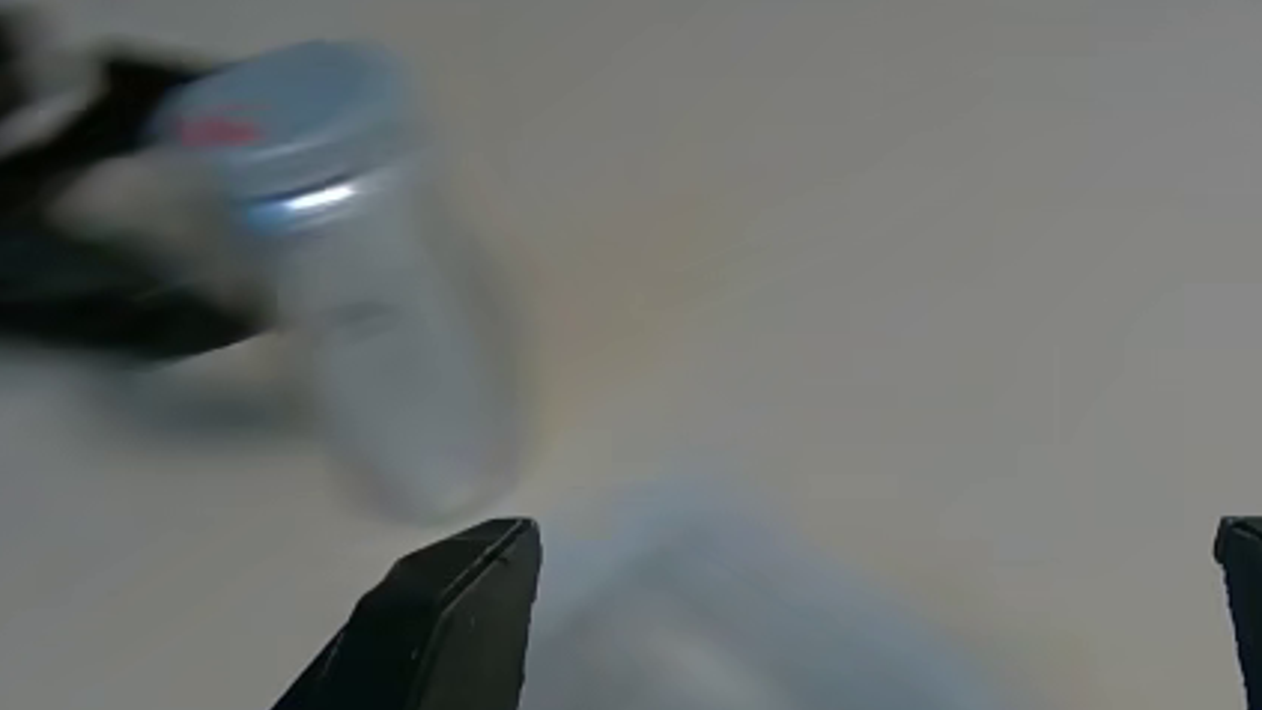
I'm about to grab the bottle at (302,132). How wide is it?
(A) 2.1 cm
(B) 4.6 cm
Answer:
B
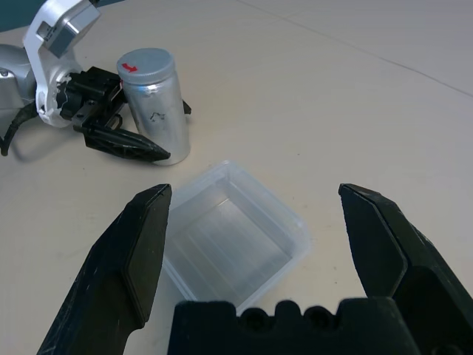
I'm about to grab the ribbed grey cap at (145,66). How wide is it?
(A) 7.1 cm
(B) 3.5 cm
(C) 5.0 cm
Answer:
C
